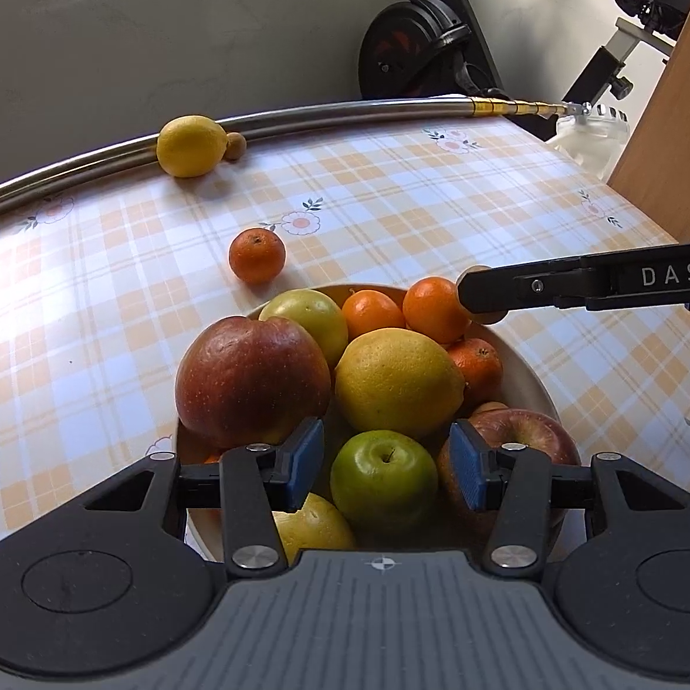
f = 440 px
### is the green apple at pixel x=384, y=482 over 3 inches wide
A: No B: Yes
A: No

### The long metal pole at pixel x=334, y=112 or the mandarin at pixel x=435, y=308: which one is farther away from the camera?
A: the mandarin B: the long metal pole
B: the long metal pole

